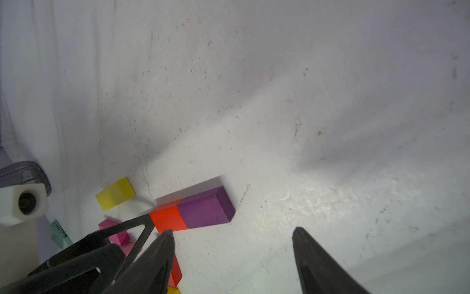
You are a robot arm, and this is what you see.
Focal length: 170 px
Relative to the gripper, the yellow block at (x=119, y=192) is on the left.
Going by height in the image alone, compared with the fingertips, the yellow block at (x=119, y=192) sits higher.
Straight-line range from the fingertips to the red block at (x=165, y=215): 13 cm.
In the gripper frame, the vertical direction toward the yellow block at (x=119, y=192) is down.
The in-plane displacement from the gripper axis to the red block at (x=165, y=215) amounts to 8 cm to the left and 7 cm down.
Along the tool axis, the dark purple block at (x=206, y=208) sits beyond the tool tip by 5 cm.
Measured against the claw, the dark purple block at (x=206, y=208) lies left.
